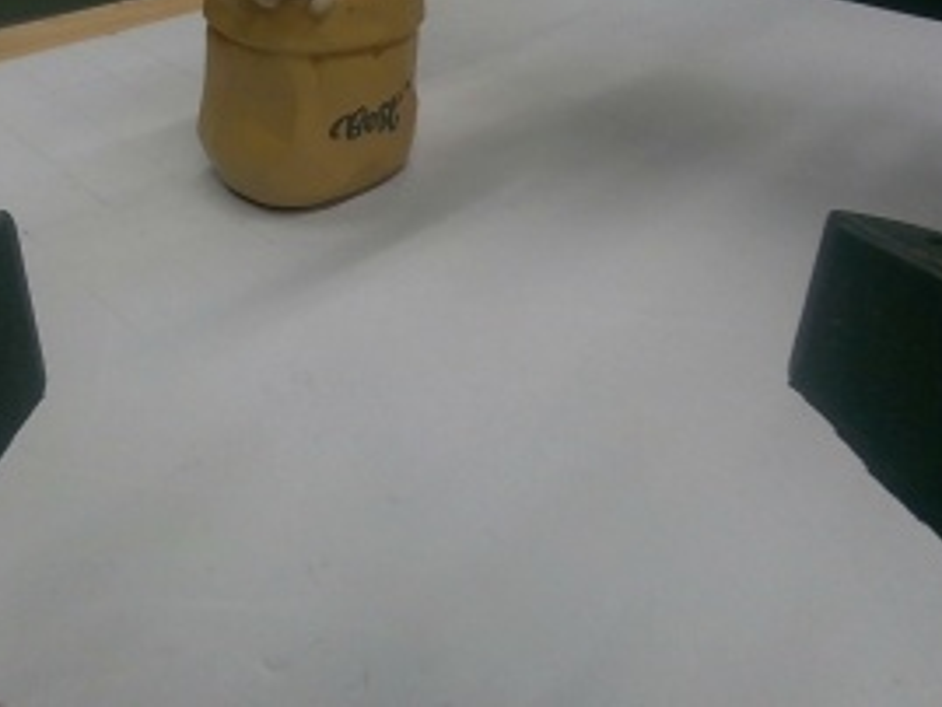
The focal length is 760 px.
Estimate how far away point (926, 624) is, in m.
0.165
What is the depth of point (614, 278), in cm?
26.0
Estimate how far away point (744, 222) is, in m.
0.292
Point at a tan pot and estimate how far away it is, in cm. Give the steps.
Location: (309, 113)
Edges: (204, 80), (414, 80)
Size in pixels = 414 - 204 = 210 px
True size ≈ 7.6 cm
Depth = focal length * true size / size in pixels = 760 * 7.6 / 210 = 27.5 cm
